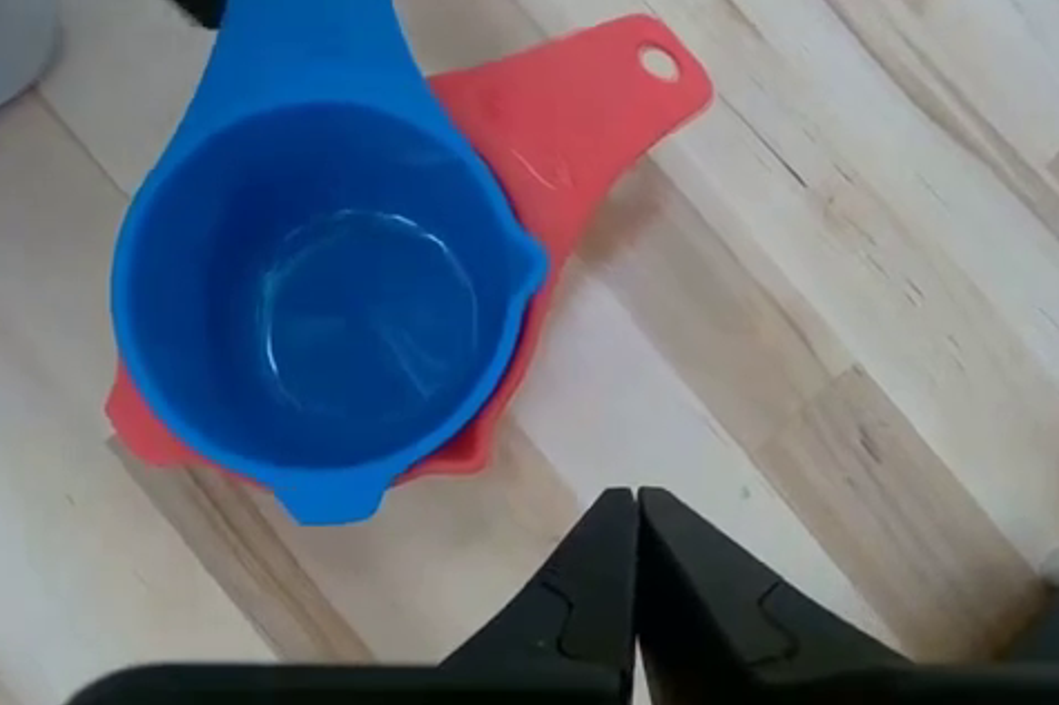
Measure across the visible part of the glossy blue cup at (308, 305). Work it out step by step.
Real span ~ 8.7 cm
Opposite edges: (232, 469), (419, 71)
Span in pixels = sqrt((419 - 232)**2 + (469 - 71)**2) = 440 px
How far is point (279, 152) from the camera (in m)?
0.157
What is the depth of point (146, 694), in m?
0.034
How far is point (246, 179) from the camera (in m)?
0.158
